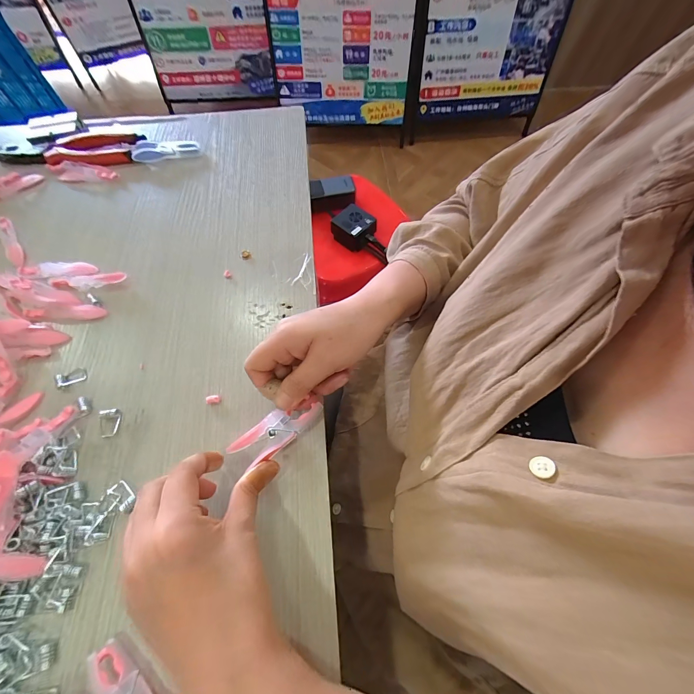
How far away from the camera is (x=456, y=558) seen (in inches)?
7.74

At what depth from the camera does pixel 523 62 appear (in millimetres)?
1513

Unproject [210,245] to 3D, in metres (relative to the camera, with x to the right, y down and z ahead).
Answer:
(-0.154, -0.115, 0.355)

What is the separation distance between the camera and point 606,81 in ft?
5.25

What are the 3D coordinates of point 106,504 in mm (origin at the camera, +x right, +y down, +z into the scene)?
(-189, 124, 248)

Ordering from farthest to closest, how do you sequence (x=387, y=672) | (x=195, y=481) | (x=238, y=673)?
1. (x=387, y=672)
2. (x=195, y=481)
3. (x=238, y=673)

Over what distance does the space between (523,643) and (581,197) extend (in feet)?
0.79

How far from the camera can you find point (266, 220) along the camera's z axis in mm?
367

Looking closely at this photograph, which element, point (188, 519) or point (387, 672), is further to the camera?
point (387, 672)

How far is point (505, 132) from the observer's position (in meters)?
1.69

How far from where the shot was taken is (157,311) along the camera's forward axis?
32.3 cm

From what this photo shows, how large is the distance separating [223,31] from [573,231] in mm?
2592

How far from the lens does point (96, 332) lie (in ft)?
1.03

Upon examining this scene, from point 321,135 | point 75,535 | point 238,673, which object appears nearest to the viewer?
point 238,673

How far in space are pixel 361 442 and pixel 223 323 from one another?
7.66 inches

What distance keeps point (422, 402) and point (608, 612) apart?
0.443 feet

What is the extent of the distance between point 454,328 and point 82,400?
320 mm

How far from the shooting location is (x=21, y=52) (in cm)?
156.3

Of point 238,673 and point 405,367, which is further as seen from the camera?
point 405,367

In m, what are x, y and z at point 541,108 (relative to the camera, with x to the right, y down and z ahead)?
(0.965, -1.182, 1.566)

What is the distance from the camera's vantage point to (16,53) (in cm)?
156.2

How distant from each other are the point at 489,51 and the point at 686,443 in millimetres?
2014
